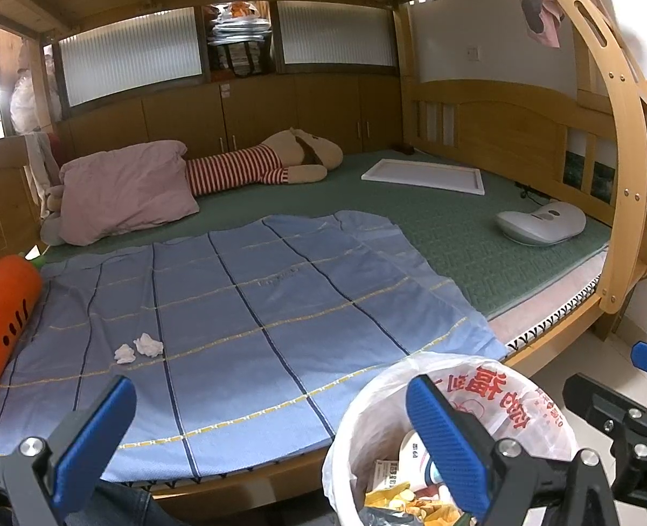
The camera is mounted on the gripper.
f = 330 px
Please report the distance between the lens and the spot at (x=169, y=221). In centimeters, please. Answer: 98.4 centimeters.
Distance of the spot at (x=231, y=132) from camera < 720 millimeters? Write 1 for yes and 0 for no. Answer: 0
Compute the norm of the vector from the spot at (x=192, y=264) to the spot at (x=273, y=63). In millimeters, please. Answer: 1355 millimeters.
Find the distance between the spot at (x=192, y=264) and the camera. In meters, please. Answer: 0.722 meters.
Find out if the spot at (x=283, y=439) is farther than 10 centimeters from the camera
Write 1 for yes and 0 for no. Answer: 1
